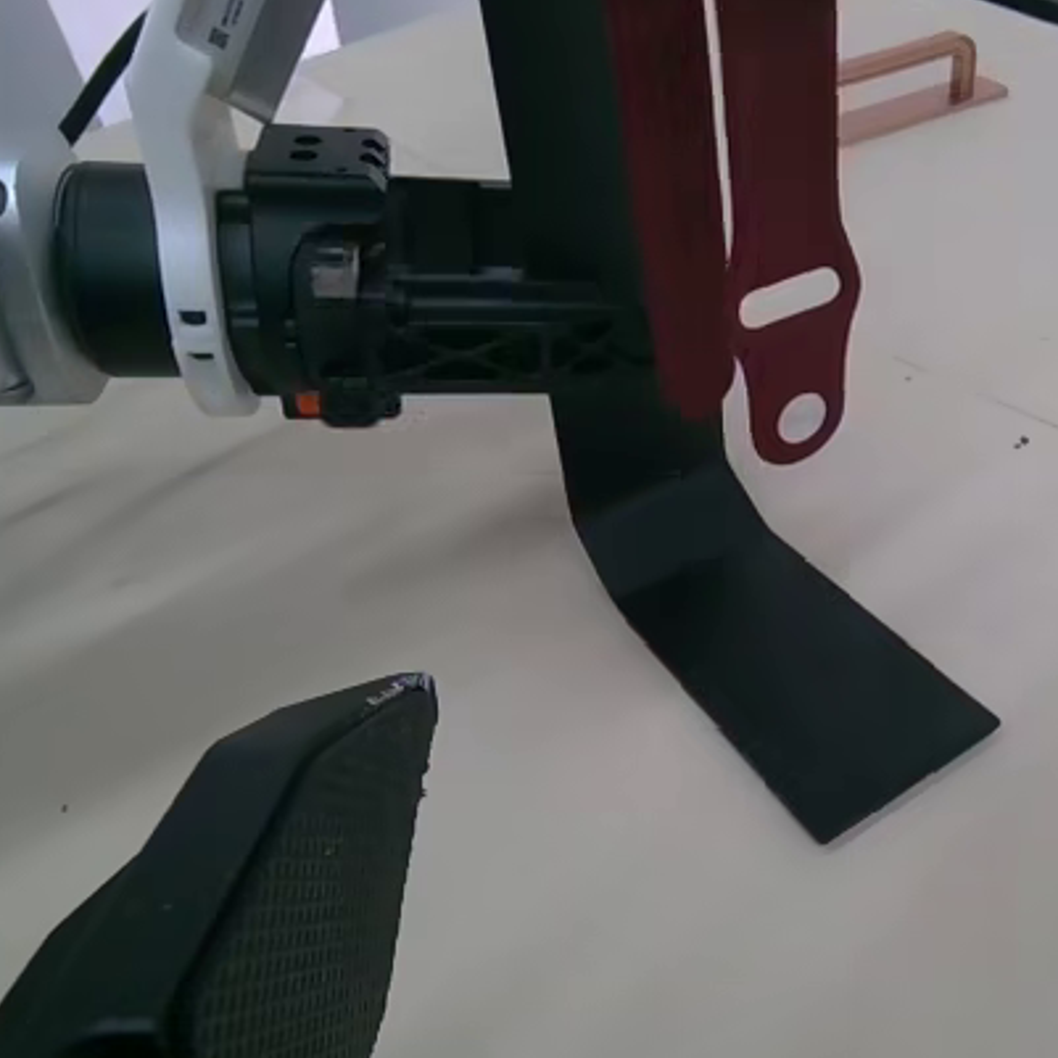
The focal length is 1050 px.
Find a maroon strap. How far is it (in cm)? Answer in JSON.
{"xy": [777, 14], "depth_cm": 16.8}
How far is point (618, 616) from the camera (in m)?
0.289
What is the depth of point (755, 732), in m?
0.252
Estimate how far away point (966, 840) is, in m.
0.228
